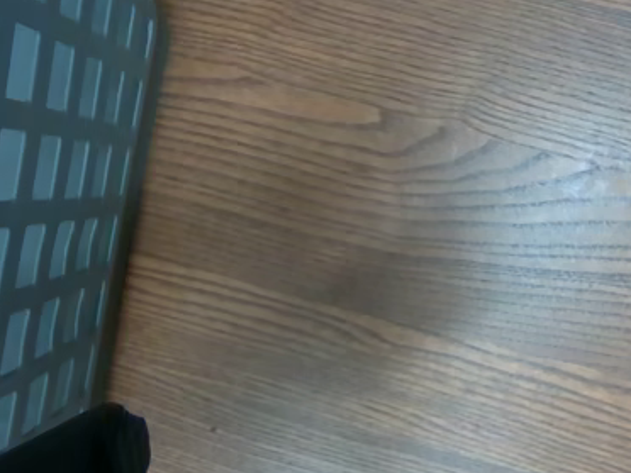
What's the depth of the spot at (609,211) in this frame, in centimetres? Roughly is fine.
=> I'd say 30 cm.
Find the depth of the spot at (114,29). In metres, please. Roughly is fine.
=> About 0.28 m.
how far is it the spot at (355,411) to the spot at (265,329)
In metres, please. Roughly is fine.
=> I get 0.08 m.
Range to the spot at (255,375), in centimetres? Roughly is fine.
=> Roughly 35 cm.
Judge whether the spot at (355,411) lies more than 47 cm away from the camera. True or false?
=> false
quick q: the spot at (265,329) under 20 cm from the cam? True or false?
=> false
